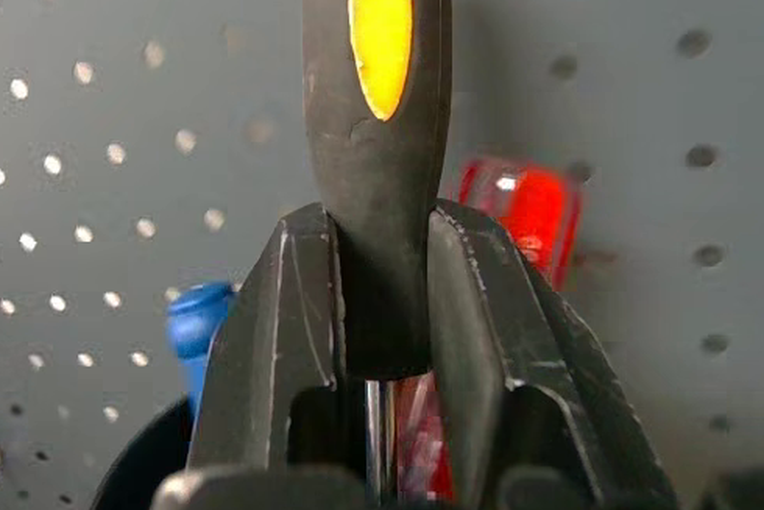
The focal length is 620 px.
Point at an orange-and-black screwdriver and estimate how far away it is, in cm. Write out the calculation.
Pixel: (378, 19)
Endpoints: (304, 101), (448, 101)
Apparent span = 448 - 304 = 144 px
Real span ≈ 2.1 cm
Depth = focal length * real span / apparent span = 620 * 2.1 / 144 = 9.0 cm
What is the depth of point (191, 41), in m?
0.16
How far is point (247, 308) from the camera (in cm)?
7.5
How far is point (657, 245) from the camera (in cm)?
13.9
